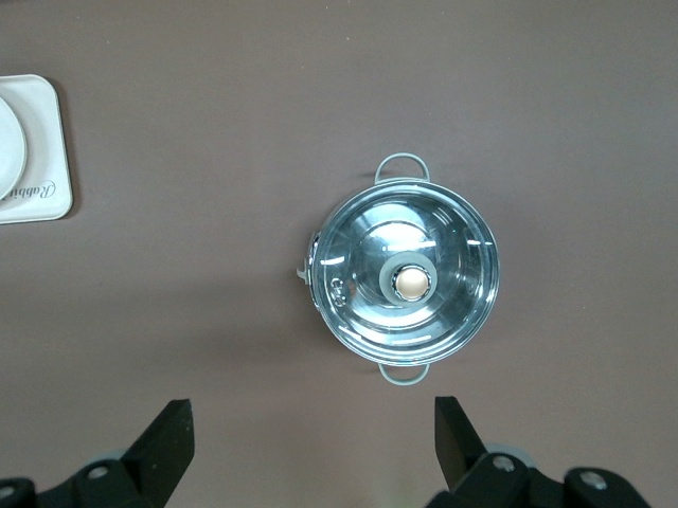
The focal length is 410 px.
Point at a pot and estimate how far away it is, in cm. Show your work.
Position in the image: (400, 269)
Edge pixels: (339, 338), (470, 205)
Size in the image = sqrt((470 - 339)^2 + (338 - 205)^2) = 187 px
Actual size ≈ 24.3 cm
Distance from the camera = focal length * actual size / size in the image = 410 * 24.3 / 187 = 53.3 cm
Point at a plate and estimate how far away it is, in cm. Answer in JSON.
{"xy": [13, 140], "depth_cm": 62.5}
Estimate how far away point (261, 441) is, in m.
0.687
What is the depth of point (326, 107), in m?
0.625
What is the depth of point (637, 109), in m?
0.622
